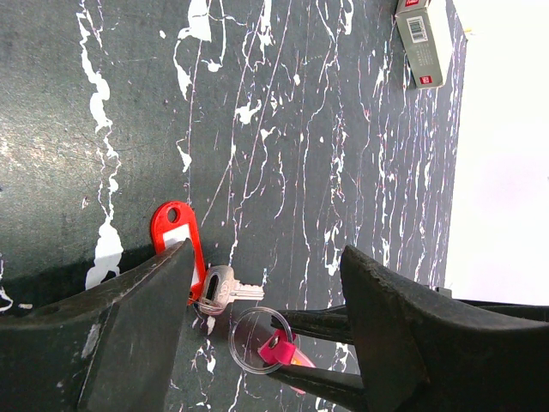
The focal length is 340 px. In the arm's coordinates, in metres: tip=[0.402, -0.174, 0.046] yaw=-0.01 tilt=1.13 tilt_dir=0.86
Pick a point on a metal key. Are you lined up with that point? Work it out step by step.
Metal key: at (221, 289)
Where the gripper would land if it went straight down: (215, 242)
Offset right in the picture ≈ -0.003 m
Offset up in the picture ≈ -0.022 m
Picture right, in the arm's axes = (cos(yaw), sin(yaw)) = (cos(-0.01), sin(-0.01)) = (1.000, -0.010)
Picture up, in the arm's axes = (-sin(yaw), cos(yaw)) = (0.010, 1.000)
Move = offset right · picture right + offset up · picture up = -0.003 · (1.000, -0.010) + (-0.022) · (0.010, 1.000) = (-0.003, -0.022) m
New position = tip + move = (0.402, -0.174) + (-0.003, -0.022) = (0.399, -0.196) m
Length of the move = √((-0.003)² + (-0.022)²) = 0.022 m
Lined up (within 0.02 m)? 0.022 ≥ 0.02, so no
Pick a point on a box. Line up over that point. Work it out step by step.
Box: at (422, 19)
Where the gripper would land if it went straight down: (215, 242)
Offset right in the picture ≈ 0.256 m
Offset up in the picture ≈ 0.187 m
Picture right, in the arm's axes = (cos(yaw), sin(yaw)) = (cos(-0.01), sin(-0.01)) = (1.000, -0.010)
Picture up, in the arm's axes = (-sin(yaw), cos(yaw)) = (0.010, 1.000)
Move = offset right · picture right + offset up · picture up = 0.256 · (1.000, -0.010) + 0.187 · (0.010, 1.000) = (0.258, 0.184) m
New position = tip + move = (0.402, -0.174) + (0.258, 0.184) = (0.660, 0.010) m
Length of the move = √(0.258² + 0.184²) = 0.317 m
Lined up already (within 0.02 m)? 0.317 ≥ 0.02, so no
